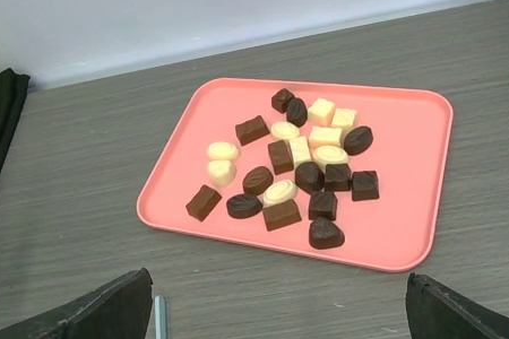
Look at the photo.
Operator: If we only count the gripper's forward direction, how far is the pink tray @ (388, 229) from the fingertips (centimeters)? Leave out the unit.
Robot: 18.4
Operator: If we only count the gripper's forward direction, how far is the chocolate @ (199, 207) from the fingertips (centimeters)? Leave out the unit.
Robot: 22.6
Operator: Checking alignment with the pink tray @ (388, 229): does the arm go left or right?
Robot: right
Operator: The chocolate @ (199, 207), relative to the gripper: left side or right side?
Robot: left
